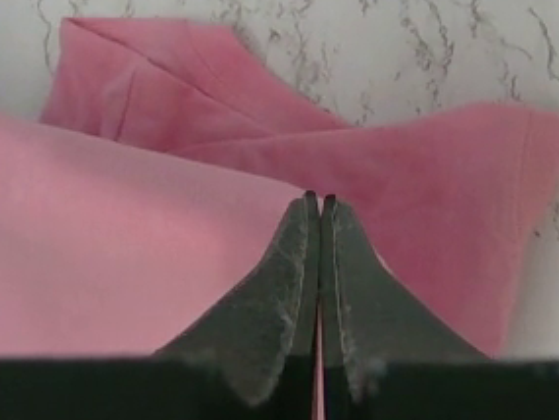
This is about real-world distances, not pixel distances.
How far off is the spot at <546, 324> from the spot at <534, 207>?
1.6 inches
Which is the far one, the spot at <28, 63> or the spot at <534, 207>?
The spot at <28, 63> sits farther back.
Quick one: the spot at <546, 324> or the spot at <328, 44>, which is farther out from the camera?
Farther: the spot at <328, 44>
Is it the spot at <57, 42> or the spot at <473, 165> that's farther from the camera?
The more distant is the spot at <57, 42>.
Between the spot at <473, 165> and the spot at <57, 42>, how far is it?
Best guess: 8.5 inches.
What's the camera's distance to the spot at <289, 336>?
3.4 inches from the camera.
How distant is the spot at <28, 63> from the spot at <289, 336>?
It's about 12.7 inches.
